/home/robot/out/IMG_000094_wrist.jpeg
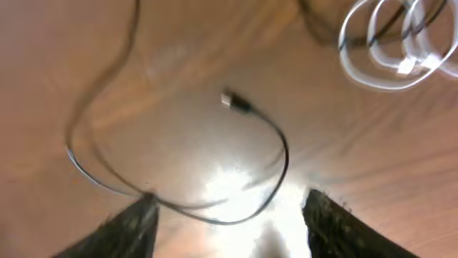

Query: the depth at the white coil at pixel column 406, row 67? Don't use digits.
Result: twenty-eight centimetres
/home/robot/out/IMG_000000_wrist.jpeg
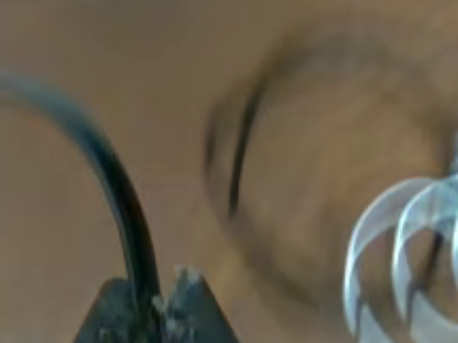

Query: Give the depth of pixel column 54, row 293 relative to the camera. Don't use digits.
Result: forty-two centimetres
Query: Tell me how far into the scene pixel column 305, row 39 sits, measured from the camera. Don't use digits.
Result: forty-nine centimetres
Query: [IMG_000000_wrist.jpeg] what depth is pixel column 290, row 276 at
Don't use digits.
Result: forty-four centimetres
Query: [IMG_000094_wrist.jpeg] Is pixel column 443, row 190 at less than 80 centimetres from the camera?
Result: yes
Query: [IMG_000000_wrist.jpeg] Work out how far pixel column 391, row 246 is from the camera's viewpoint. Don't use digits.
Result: forty-five centimetres
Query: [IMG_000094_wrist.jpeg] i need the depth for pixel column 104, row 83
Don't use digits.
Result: thirty-three centimetres
